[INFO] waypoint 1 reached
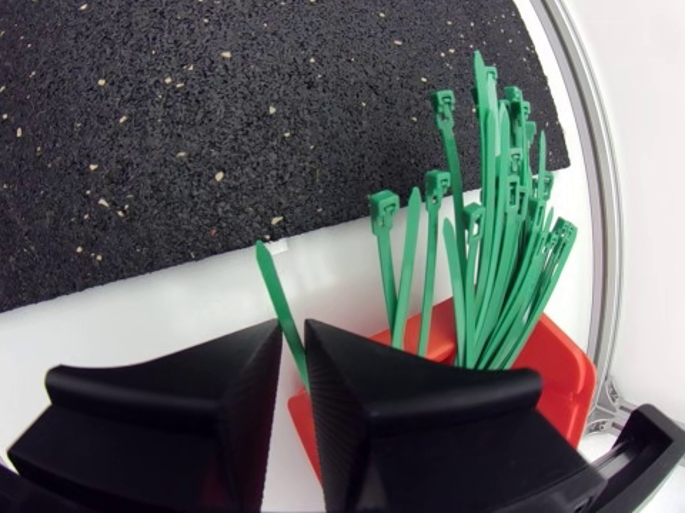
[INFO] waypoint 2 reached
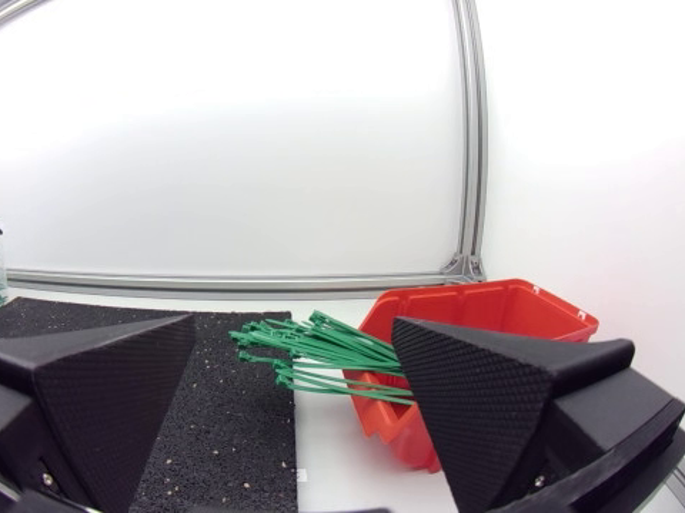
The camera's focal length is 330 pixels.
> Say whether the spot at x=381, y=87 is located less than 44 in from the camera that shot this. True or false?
True
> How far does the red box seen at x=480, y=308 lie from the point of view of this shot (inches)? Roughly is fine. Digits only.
14
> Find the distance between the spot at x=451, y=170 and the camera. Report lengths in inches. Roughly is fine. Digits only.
25
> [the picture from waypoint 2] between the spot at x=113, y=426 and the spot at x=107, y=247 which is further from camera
spot at x=107, y=247
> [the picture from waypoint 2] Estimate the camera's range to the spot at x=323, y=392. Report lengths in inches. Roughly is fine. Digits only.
9
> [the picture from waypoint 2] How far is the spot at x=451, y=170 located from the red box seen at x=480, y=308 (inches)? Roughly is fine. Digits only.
15
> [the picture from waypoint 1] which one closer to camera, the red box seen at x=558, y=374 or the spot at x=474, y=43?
red box seen at x=558, y=374
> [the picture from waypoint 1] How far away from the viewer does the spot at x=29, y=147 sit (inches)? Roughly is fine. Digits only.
4
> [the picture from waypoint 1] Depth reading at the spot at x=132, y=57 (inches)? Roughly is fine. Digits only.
5
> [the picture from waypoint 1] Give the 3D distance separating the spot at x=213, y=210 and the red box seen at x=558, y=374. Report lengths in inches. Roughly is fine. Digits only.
8
